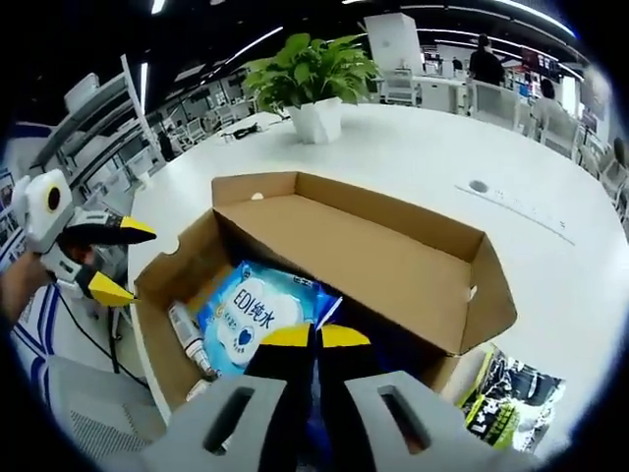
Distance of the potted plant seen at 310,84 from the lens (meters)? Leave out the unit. 0.426
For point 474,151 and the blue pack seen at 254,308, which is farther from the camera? point 474,151
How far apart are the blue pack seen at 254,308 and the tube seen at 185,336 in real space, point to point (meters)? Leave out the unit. 0.121
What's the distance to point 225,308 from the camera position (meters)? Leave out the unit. 0.172
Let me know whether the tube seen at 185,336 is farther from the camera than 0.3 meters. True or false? False
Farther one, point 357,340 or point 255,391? point 357,340
